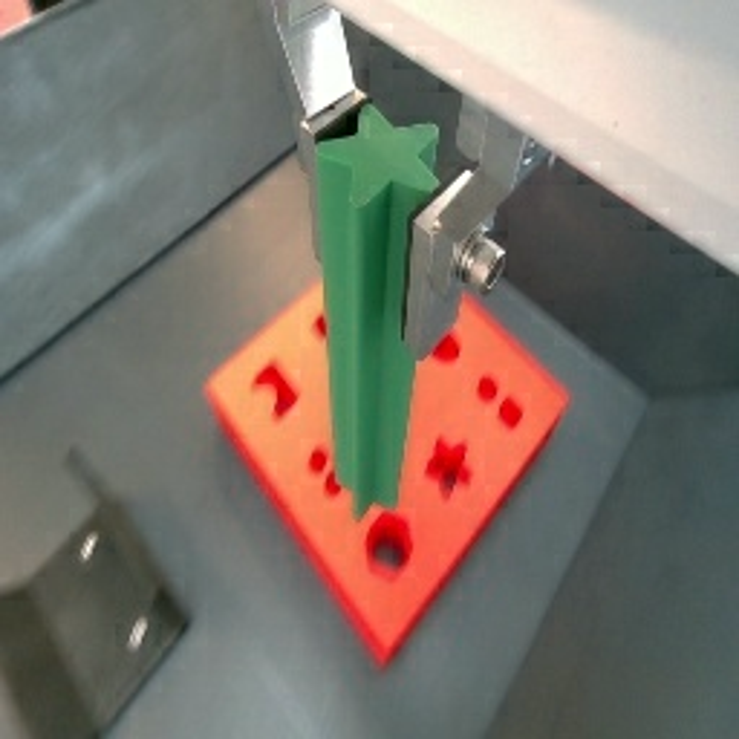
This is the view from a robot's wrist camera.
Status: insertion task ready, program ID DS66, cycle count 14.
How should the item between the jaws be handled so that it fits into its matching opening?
It should be kept upright and rotated until its points align with the opening before it is lowered gently.
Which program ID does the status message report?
The reported program ID is DS66.
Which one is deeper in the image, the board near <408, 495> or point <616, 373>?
point <616, 373>
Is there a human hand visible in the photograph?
No, no human hand is visible in the photograph.
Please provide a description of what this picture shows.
A metal gripper holds a green star-profiled peg above a red board with variously shaped holes, which rests on a grey surface.
